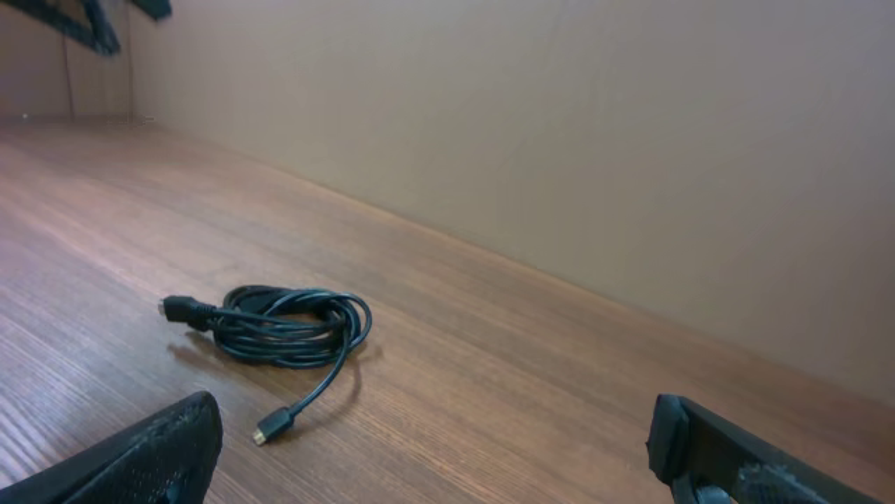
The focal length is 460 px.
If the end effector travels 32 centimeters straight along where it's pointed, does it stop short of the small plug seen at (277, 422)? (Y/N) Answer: N
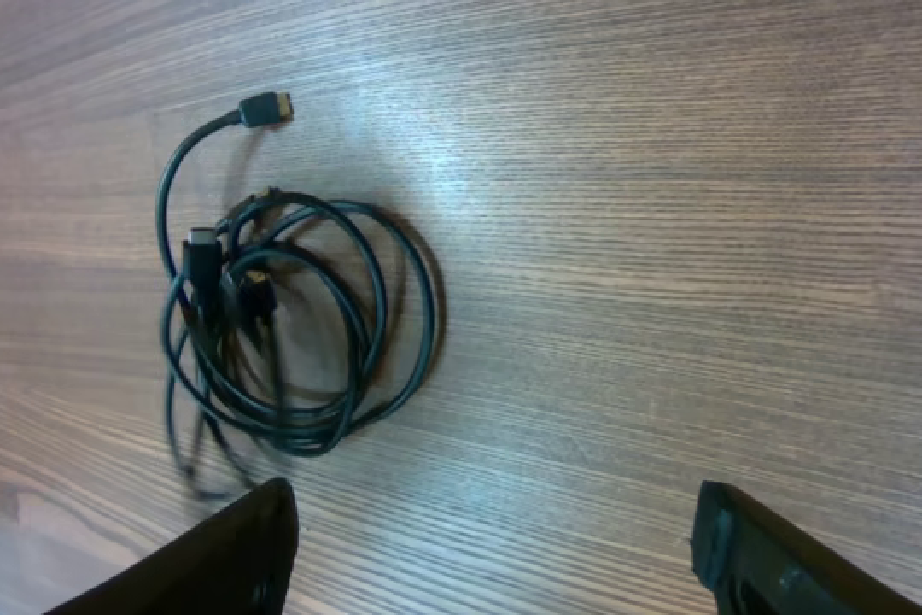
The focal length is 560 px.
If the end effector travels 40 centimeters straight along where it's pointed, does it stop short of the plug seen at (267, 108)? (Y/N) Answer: N
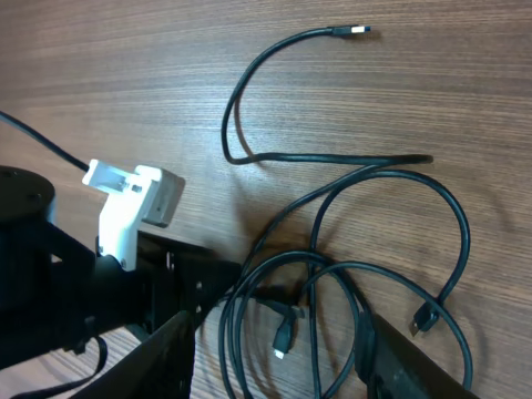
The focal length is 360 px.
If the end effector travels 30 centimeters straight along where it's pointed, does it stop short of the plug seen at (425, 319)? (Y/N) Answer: N
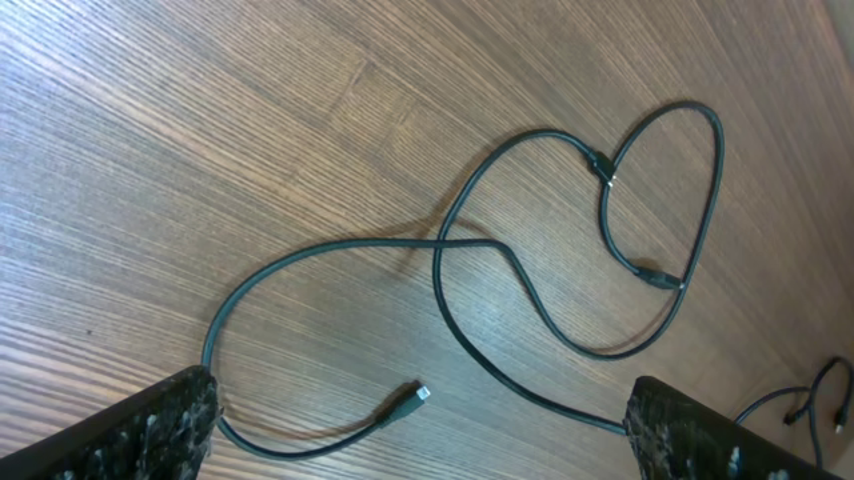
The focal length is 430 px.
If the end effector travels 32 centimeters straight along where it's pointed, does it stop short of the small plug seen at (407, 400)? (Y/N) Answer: N
